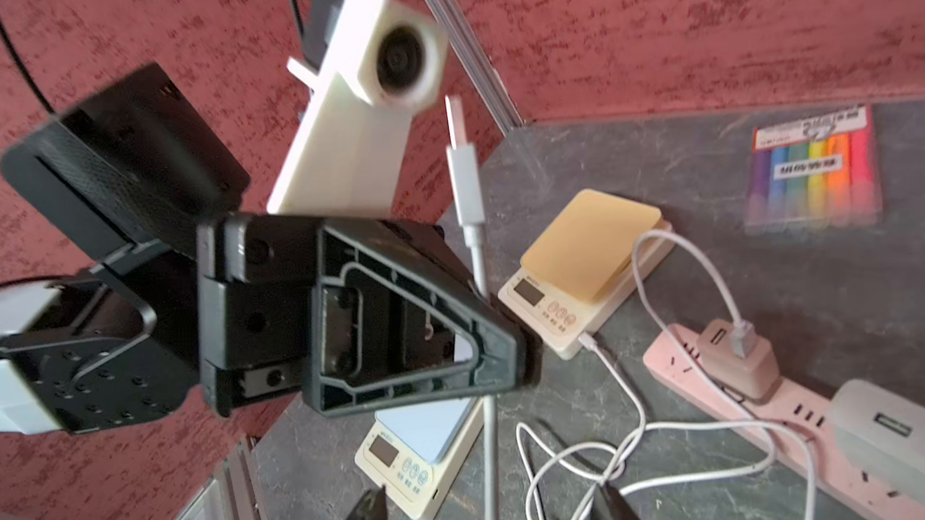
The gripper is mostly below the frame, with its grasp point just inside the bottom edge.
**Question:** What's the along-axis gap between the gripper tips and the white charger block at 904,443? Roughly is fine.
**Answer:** 8 centimeters

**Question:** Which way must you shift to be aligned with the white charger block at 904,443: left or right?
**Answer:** right

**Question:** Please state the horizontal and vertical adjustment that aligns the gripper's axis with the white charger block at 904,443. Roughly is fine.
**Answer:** right: 19 centimeters; down: 6 centimeters

